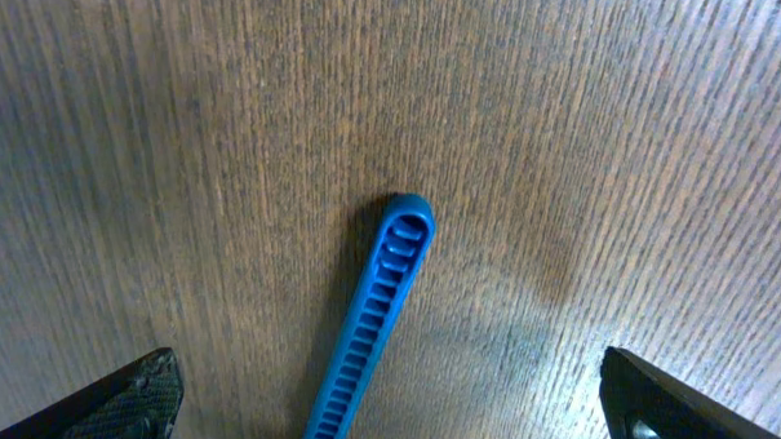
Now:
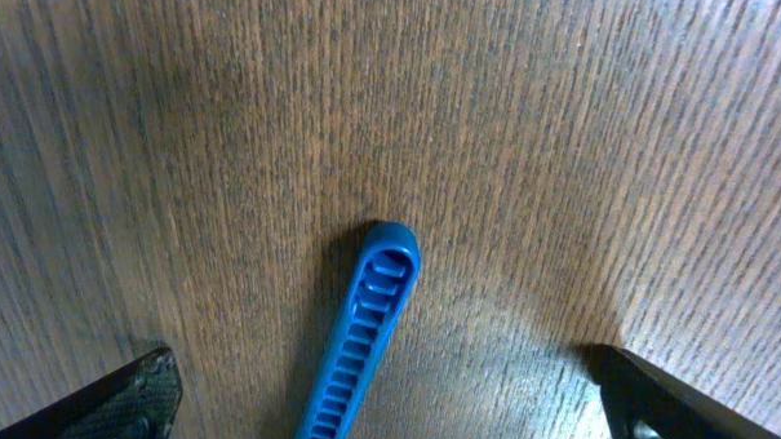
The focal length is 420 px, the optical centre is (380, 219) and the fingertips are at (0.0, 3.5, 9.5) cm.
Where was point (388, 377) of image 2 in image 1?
[404, 338]
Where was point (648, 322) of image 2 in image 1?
[639, 290]
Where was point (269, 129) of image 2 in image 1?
[305, 111]
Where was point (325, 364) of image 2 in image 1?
[349, 321]
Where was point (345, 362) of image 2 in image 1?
[366, 318]
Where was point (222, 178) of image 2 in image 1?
[263, 154]
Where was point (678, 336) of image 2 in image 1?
[667, 303]
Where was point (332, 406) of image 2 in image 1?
[354, 360]
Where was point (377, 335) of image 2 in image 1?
[396, 293]
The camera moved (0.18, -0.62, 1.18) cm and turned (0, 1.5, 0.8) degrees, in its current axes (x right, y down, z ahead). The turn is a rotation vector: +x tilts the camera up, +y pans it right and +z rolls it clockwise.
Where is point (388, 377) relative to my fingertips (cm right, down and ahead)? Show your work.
Same point in image 1: (404, 338)
Lens distortion: small
With the camera's turn undone = (404, 338) rotated by (0, -1.5, -0.8) degrees = (395, 338)
Shift in y = 338 - 377 = -39 px
Pixels from centre = 338 - 219 = 119 px
Depth = (focal length × move down - pixels from centre × move ahead) / shift = (420 × (-0.62) - 119 × 1.18) / (-39) = (-260.4 - 140.42) / (-39) = -400.82 / (-39) = 10.3 cm
Right of the camera = (x - centre x) × depth / focal length = (388 - 380) × 10.3 / 420 = 0.2 cm
Down from the camera = (y - centre y) × depth / focal length = (377 - 219) × 10.3 / 420 = 3.9 cm
Offset = (right, down, depth) - fingertips = (0.2, 3.9, 10.3) - (0.0, 3.5, 9.5) = (0.2, 0.4, 0.8) cm
Between the fingers? maybe
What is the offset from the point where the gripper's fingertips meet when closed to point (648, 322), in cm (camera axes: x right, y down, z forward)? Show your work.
Same point in image 1: (639, 290)
Lens distortion: small
With the camera's turn undone = (639, 290) rotated by (0, -1.5, -0.8) degrees = (625, 285)
Shift in y = 285 - 322 = -37 px
Pixels from centre = 285 - 219 = 66 px
Depth = (focal length × move down - pixels from centre × move ahead) / shift = (420 × (-0.62) - 66 × 1.18) / (-37) = (-260.4 - 77.88) / (-37) = -338.28 / (-37) = 9.1 cm
Right of the camera = (x - centre x) × depth / focal length = (648 - 380) × 9.1 / 420 = 5.8 cm
Down from the camera = (y - centre y) × depth / focal length = (322 - 219) × 9.1 / 420 = 2.2 cm
Offset = (right, down, depth) - fingertips = (5.8, 2.2, 9.1) - (0.0, 3.5, 9.5) = (5.8, -1.3, -0.4) cm
Between the fingers? no
